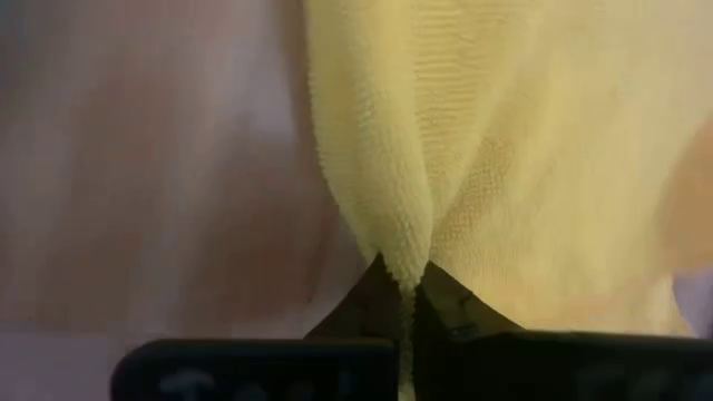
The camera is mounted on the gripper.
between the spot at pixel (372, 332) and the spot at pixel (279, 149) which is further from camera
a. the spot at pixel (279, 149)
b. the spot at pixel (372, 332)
a.
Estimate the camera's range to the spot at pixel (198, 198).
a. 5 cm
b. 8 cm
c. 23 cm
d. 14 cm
b.
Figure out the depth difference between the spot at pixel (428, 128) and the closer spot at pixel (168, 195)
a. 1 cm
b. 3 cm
b.
